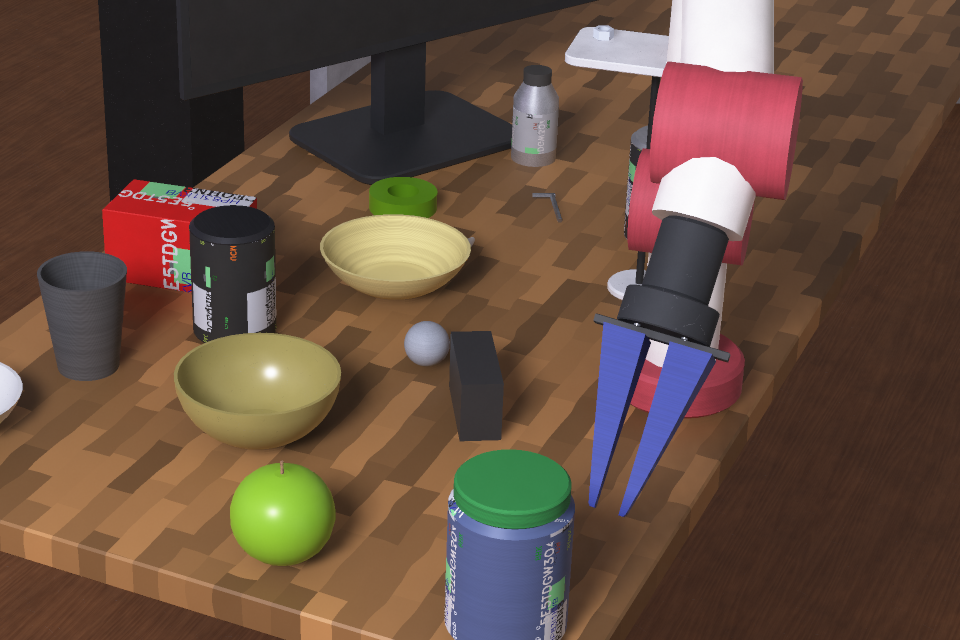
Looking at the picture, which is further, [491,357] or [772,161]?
[491,357]

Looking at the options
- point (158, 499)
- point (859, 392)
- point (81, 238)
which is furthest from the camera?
point (81, 238)

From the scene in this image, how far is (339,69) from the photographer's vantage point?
390.2cm

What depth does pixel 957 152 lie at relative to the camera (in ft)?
13.698

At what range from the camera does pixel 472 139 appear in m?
2.146

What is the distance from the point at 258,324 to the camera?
5.686 feet

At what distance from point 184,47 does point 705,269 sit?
765 mm

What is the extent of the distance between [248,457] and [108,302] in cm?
18.7

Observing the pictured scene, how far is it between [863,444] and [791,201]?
115.3cm

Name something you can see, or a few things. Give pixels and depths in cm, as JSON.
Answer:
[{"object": "can", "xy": [232, 272], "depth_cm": 169.9}]

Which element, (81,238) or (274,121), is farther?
(274,121)

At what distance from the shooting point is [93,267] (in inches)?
66.83

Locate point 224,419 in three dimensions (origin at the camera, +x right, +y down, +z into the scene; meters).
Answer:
(-0.200, 0.078, 1.546)

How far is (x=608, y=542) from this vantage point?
1.499 m

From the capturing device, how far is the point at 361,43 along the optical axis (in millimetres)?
2064

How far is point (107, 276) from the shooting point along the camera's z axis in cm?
169.6

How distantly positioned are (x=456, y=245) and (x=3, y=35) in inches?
117.52

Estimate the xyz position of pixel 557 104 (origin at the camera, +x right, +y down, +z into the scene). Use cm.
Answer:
(8.2, -22.9, 209.3)
